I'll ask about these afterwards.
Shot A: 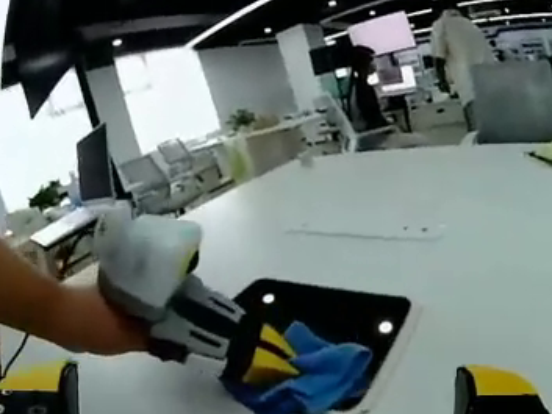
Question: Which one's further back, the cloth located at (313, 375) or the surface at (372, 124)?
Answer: The surface at (372, 124).

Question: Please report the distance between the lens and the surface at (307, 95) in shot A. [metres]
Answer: 5.746 m.

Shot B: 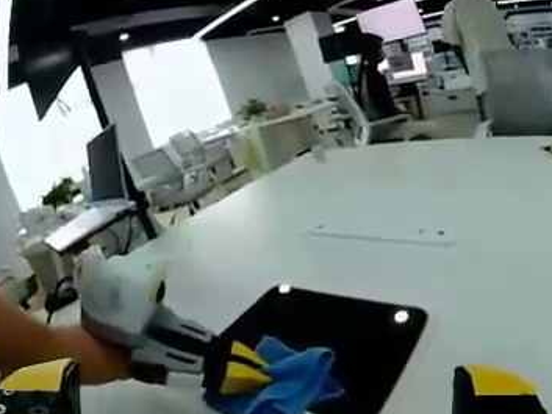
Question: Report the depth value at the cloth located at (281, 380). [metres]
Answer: 0.270 m.

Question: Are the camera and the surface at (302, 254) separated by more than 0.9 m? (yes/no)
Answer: No.

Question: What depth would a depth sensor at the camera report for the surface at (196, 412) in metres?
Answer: 0.275 m.

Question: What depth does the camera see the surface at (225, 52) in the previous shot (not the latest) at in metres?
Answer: 5.559 m.

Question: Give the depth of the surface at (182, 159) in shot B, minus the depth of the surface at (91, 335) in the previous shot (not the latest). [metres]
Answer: 3.849 m.

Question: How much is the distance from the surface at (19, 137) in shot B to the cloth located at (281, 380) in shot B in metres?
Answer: 4.749 m.

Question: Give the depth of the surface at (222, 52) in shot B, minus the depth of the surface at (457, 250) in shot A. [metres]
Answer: 4.981 m.

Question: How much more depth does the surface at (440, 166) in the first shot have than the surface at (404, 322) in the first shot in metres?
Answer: 0.460 m.

